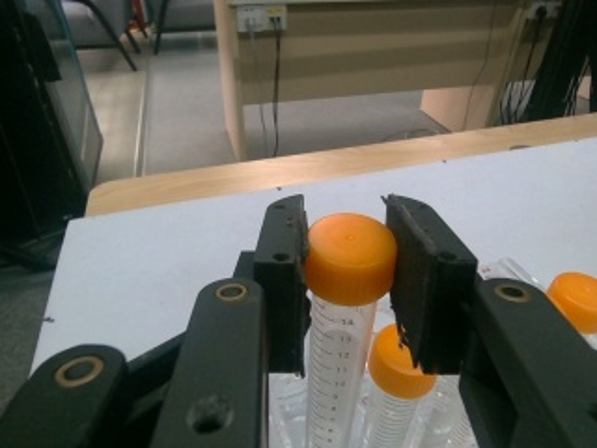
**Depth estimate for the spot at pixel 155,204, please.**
43.4 cm.

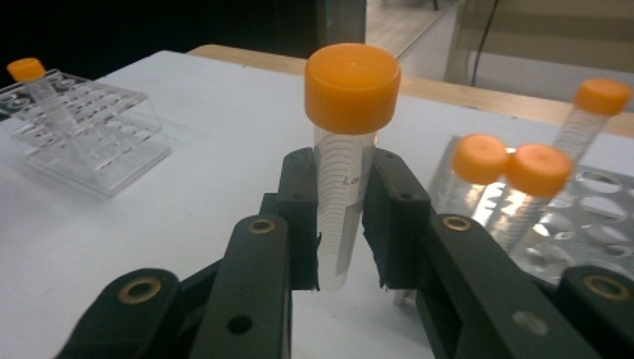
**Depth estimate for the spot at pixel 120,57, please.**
106.8 cm.

